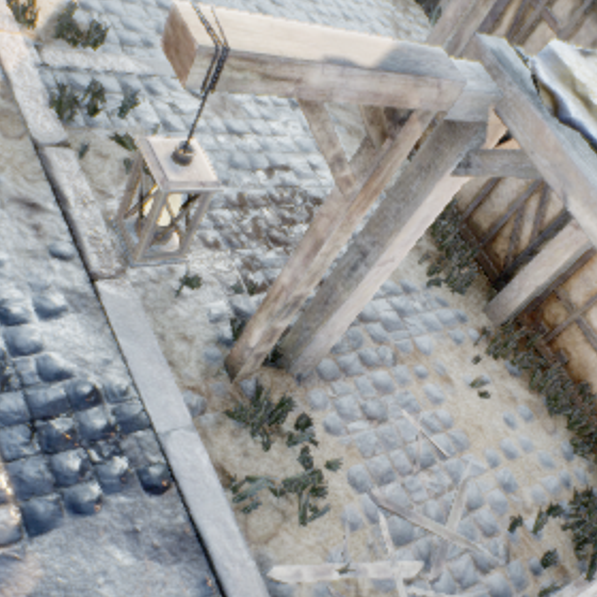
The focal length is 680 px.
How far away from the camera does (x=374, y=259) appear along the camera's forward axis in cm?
471

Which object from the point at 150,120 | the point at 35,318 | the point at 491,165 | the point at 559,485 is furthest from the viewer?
the point at 150,120

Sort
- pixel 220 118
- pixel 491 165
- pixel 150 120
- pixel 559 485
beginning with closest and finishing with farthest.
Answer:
pixel 491 165, pixel 559 485, pixel 150 120, pixel 220 118

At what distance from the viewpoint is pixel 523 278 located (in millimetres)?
6918

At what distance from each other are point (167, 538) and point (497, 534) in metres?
2.82

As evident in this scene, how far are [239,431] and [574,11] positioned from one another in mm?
5164

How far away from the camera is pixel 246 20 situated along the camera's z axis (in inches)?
113

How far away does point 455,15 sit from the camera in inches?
308

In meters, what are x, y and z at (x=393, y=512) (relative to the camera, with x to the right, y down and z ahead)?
(0.77, 1.71, 5.25)

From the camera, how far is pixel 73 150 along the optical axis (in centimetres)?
631

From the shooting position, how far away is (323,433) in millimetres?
5507

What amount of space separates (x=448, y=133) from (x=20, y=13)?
482cm

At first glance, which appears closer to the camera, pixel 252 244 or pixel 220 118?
pixel 252 244

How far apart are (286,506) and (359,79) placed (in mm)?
3154

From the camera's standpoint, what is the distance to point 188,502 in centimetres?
465

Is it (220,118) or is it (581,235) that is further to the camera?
(220,118)

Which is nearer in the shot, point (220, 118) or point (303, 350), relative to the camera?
point (303, 350)

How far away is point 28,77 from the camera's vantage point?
258 inches

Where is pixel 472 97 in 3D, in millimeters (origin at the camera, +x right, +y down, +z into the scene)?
(936, -1051, 3581)

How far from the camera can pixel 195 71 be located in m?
2.69

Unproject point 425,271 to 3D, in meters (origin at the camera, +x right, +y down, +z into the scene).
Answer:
(1.43, -0.27, 7.39)

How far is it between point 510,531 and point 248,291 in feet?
10.2

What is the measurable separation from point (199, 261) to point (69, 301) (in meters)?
1.21
